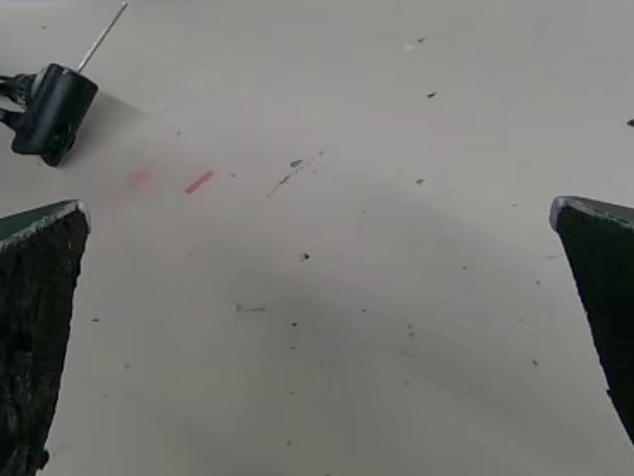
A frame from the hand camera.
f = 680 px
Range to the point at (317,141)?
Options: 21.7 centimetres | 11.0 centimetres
21.7 centimetres
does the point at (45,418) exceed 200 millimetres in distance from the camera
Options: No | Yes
No
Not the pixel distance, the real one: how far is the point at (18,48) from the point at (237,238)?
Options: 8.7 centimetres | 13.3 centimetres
13.3 centimetres
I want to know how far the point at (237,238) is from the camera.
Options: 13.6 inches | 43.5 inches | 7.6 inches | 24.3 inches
7.6 inches
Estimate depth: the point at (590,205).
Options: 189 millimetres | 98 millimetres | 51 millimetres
98 millimetres
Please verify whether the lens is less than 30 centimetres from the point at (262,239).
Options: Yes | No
Yes
